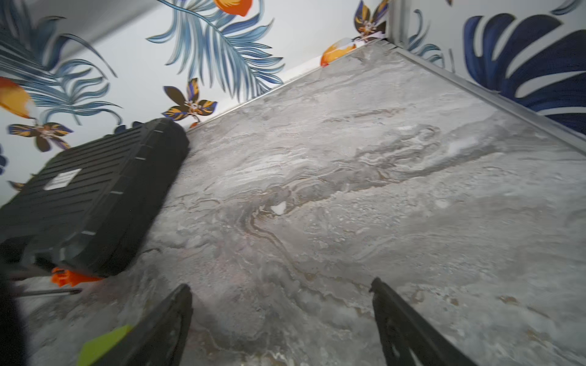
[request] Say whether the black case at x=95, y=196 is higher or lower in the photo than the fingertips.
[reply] Higher.
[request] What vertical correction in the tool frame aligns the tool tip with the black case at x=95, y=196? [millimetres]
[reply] Down: 70 millimetres.
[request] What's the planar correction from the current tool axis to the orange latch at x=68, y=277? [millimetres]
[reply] Left: 287 millimetres; down: 142 millimetres.
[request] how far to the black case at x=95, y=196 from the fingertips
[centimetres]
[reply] 35.0 centimetres.
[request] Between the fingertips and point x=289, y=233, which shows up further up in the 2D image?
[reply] Point x=289, y=233.
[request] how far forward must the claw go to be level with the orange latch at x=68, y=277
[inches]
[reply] 4.8 inches.
